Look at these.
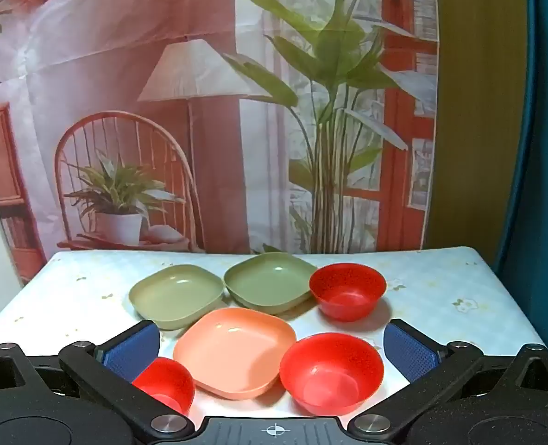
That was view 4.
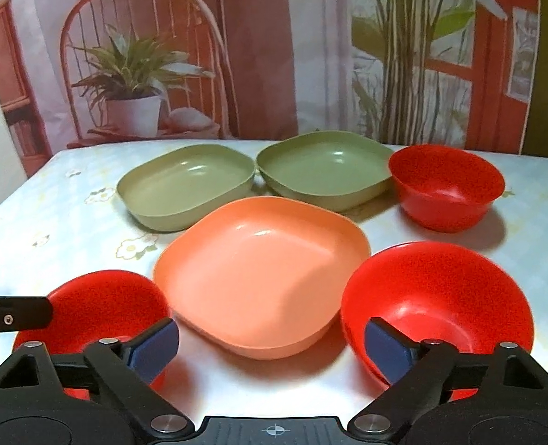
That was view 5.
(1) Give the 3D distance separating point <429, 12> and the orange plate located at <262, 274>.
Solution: Around 43.7 centimetres.
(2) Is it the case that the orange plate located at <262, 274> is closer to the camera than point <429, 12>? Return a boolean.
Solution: True
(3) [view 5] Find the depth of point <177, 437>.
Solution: Around 5.1 centimetres.
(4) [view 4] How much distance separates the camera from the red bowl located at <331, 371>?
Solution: Around 40.2 centimetres.
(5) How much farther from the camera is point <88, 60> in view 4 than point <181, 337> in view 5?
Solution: 41.4 centimetres.
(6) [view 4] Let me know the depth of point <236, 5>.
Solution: Around 57.5 centimetres.
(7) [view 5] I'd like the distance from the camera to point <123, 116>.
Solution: Around 65.2 centimetres.
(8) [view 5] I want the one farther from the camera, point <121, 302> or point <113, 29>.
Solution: Point <113, 29>.
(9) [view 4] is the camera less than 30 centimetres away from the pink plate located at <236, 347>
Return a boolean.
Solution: False
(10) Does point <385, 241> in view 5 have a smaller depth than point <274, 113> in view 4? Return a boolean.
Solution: True
